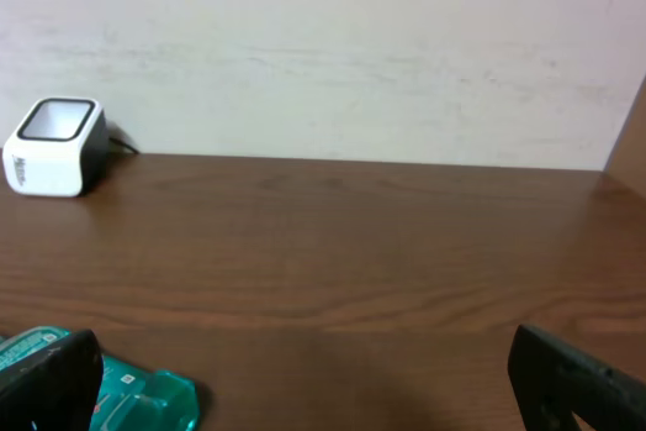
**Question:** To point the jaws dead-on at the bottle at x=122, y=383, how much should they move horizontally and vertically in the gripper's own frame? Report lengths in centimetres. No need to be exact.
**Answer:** It's 10 cm left and 11 cm down in the gripper's frame.

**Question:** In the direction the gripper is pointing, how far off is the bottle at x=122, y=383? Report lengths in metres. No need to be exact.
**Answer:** About 0.10 m, forward only.

